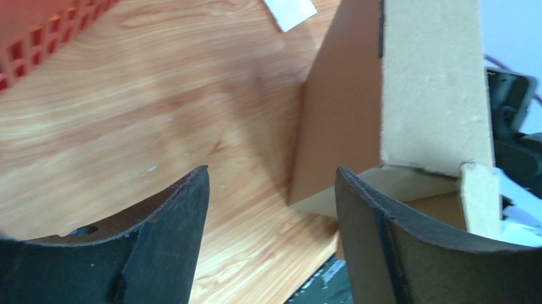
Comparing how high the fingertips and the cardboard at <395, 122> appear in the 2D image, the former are lower.
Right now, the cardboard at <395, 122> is 77 millimeters from the gripper tips.
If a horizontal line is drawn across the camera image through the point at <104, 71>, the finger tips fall below it.
